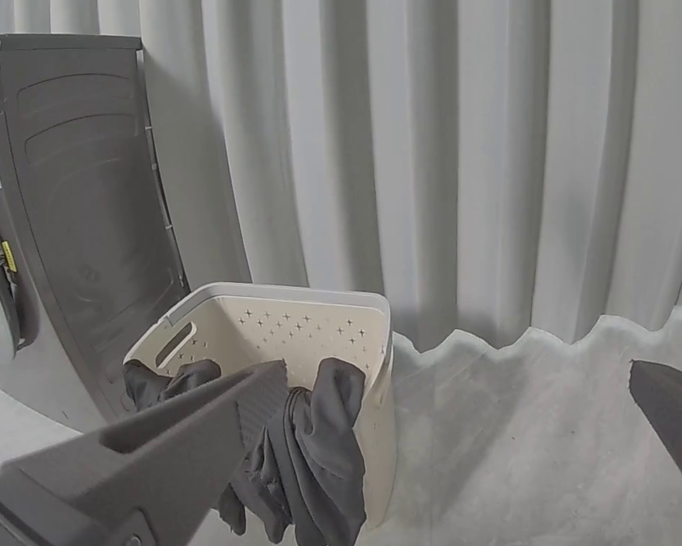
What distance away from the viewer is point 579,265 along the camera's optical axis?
75.6 cm

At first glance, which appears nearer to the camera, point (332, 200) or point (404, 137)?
point (404, 137)

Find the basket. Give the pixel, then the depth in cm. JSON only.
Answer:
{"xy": [291, 330], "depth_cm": 73.0}

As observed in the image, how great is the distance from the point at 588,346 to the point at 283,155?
0.932m

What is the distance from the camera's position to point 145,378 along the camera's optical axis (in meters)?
0.522

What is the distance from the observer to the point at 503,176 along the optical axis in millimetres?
699

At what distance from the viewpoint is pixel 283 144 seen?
867mm

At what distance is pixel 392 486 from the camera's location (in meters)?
0.677

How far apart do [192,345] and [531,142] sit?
0.773 meters

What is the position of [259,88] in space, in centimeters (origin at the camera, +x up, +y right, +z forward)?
(39.8, -20.0, 78.2)

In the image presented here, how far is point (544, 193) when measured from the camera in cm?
75.3

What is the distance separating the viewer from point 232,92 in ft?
2.486

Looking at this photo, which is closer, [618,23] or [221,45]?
[618,23]

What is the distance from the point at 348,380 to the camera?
45.2cm

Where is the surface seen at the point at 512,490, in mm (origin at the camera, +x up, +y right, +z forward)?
(-423, 286, 617)

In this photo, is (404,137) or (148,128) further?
(148,128)

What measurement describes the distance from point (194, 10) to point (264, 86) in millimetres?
272

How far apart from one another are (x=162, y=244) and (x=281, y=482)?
0.694m
